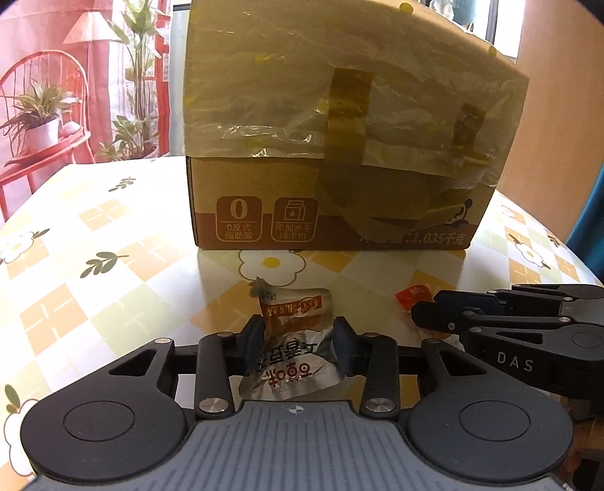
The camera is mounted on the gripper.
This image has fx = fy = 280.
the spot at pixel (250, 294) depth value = 8 inches
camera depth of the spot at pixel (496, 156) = 8 inches
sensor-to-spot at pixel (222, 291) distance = 8 inches
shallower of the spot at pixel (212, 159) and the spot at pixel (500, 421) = the spot at pixel (500, 421)
